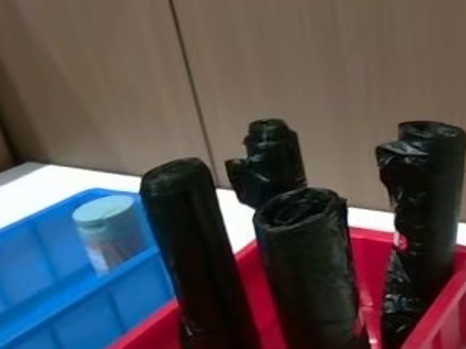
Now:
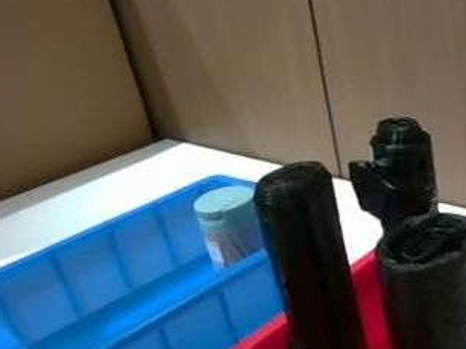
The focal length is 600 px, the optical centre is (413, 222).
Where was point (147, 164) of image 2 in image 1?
[10, 187]
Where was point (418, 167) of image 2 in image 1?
[288, 161]
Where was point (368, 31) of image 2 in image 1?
[234, 45]
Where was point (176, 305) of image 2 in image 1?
[66, 305]
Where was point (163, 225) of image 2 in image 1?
[40, 239]
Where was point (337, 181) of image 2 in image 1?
[215, 185]
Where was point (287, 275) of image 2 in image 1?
[175, 259]
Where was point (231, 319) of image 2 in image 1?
[119, 313]
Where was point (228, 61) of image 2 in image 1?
[93, 79]
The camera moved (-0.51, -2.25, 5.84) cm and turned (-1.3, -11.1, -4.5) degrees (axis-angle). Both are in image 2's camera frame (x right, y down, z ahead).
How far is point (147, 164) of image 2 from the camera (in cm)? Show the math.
Same point in image 1: (10, 187)
Lens distortion: too large to triangulate
Depth ≈ 84.3 cm
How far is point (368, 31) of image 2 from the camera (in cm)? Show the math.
Same point in image 1: (234, 45)
Lens distortion: small
Corrected for the turn = (234, 45) rotated by (1.3, 11.1, 4.5) degrees = (369, 28)
Disparity in y = 28 - 31 = -3 px, too small to triangulate
Depth ≈ 60.9 cm
